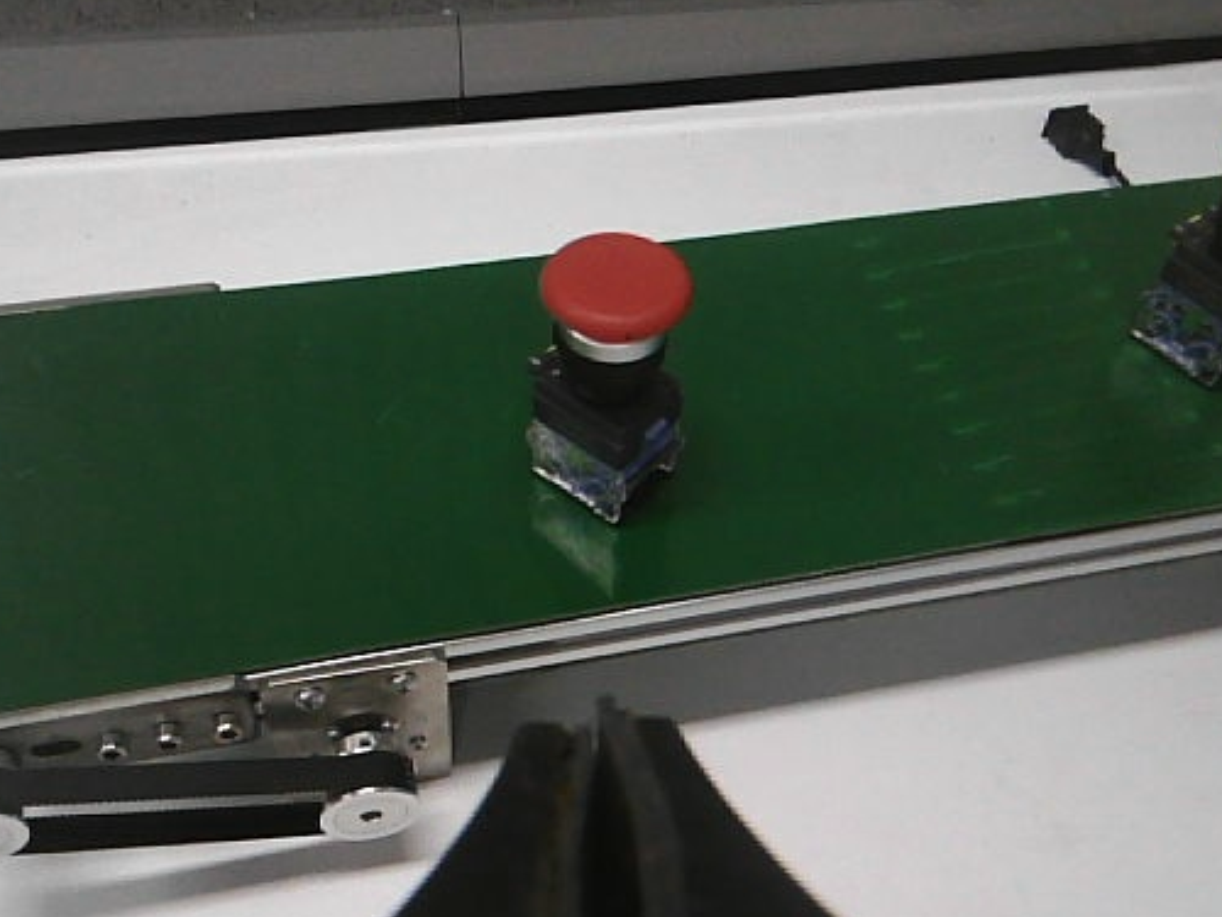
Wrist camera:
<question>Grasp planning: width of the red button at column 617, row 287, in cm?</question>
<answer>3.8cm</answer>
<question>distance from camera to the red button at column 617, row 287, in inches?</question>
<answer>11.7in</answer>
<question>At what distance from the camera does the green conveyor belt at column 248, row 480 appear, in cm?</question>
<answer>35.2cm</answer>
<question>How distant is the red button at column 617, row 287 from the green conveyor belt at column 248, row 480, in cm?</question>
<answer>12.9cm</answer>
